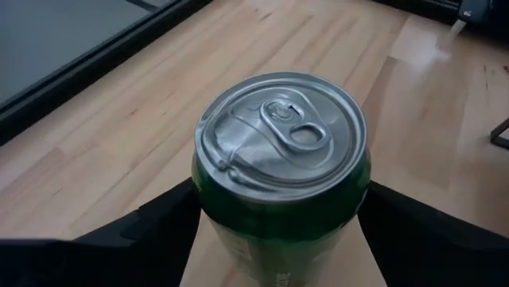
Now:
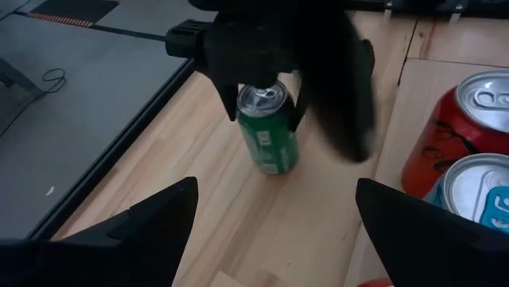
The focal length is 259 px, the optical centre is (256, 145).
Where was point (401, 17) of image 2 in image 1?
[474, 37]
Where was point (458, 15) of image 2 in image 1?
out of view
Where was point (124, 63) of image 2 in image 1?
[74, 13]
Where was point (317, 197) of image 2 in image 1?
out of view
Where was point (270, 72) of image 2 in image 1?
moved
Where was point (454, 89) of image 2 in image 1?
out of view
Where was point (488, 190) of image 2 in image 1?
out of view
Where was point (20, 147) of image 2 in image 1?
out of view
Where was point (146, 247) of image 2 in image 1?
on the gripper
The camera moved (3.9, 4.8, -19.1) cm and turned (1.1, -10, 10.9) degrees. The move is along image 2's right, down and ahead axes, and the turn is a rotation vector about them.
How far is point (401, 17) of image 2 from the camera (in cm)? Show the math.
Same point in image 1: (474, 37)
Lens distortion: small
Corrected for the turn = (474, 37) rotated by (-1.1, 10, -10.9) degrees = (532, -27)
Shift in x = 532 - 401 = 131 px
Pixels from centre = 532 - 256 = 276 px
Depth = (focal length * move right - pixels from centre * move ahead) / shift = (259 * 3.9 - 276 * (-19.1)) / 131 = (1010.1 - (-5271.6)) / 131 = 6281.7 / 131 = 48.0 cm
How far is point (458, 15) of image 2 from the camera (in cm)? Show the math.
Same point in image 1: out of view, so can't triangulate
Depth ~ 43.5 cm
